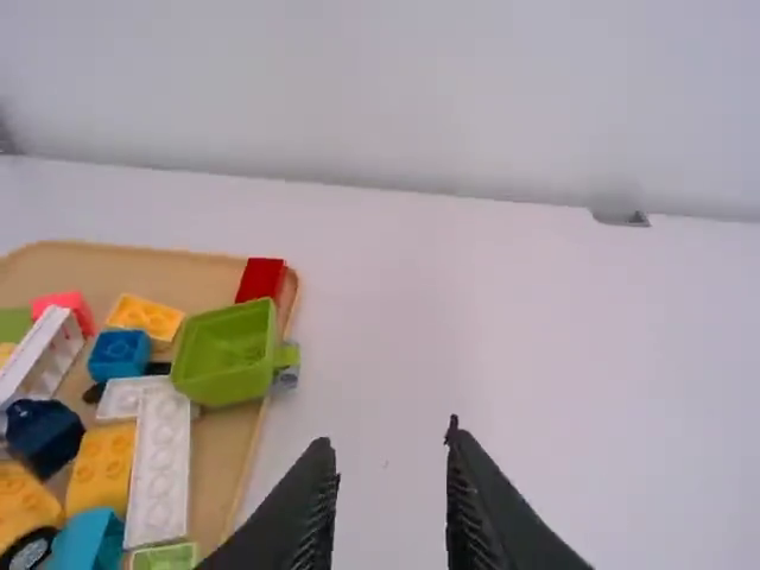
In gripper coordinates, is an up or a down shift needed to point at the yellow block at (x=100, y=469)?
down
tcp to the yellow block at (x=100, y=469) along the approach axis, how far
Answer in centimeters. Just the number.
12.6
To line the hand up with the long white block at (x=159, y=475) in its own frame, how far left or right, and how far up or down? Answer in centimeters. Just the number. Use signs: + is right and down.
(-13.6, 14.5)
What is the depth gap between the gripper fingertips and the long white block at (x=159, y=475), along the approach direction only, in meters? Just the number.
0.125
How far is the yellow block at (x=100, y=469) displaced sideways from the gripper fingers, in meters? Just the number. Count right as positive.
-0.171
